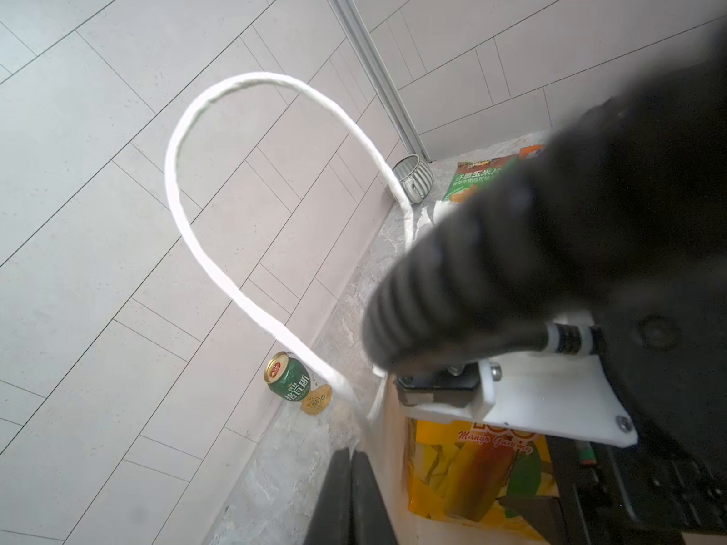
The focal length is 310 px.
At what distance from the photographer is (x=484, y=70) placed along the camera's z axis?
699mm

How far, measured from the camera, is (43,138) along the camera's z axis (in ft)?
1.260

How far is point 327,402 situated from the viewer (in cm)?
53.1

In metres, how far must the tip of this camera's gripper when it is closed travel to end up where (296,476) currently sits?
0.472

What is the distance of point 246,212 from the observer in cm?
57.7

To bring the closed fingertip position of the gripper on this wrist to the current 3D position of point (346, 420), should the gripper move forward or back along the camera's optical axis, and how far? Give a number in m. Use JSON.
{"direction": "forward", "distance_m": 0.396}

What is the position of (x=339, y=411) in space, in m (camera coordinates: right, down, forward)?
(-0.044, 0.222, 0.506)

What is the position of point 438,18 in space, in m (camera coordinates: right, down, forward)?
(0.150, -0.487, 0.665)

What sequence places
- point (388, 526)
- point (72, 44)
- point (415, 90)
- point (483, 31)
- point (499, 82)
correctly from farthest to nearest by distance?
point (415, 90) → point (499, 82) → point (483, 31) → point (72, 44) → point (388, 526)

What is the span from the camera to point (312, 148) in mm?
677

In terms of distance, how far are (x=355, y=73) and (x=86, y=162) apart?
0.585 meters

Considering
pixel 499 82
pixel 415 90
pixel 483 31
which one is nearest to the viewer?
pixel 483 31

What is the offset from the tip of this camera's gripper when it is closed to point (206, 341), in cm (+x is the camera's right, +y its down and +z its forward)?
(-27.9, 6.1, 43.7)

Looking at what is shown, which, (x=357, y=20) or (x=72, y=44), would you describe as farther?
(x=357, y=20)

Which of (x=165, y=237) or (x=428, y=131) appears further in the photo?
(x=428, y=131)

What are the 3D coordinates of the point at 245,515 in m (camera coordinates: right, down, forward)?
(-0.201, 0.384, 0.482)

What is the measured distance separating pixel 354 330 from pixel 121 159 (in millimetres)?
466

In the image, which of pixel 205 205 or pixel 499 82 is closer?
pixel 205 205

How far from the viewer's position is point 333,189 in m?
0.719

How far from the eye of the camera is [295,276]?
0.652m

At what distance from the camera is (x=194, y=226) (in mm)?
514

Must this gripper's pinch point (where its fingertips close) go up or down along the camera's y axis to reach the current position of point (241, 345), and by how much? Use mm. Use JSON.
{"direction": "down", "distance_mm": 78}

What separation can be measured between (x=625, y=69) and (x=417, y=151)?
17.67 inches

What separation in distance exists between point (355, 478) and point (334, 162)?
27.85 inches

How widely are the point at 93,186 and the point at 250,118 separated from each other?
28.1cm

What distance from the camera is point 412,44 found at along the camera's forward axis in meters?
0.725

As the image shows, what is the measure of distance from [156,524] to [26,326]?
363 millimetres
